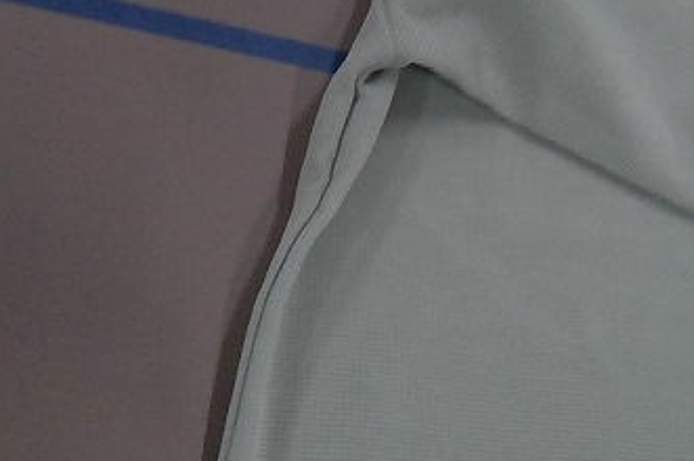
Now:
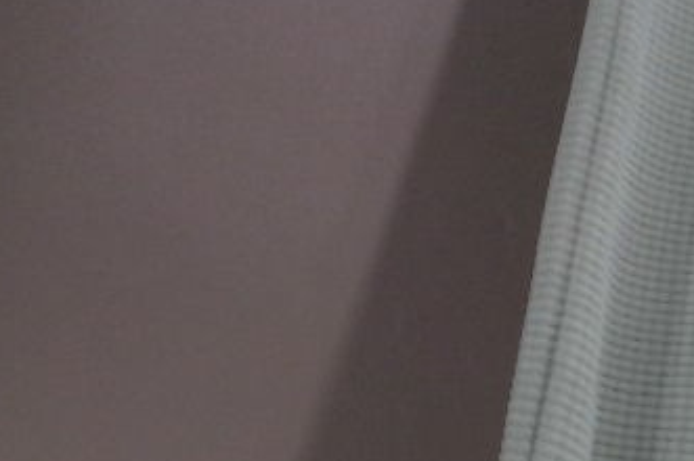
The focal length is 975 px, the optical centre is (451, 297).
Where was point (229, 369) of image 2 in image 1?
out of view
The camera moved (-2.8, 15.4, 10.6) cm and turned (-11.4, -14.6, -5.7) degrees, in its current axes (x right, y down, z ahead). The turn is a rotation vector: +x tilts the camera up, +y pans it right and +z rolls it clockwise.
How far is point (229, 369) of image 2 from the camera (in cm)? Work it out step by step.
Same point in image 1: out of view, so can't triangulate
Depth ≈ 22.5 cm
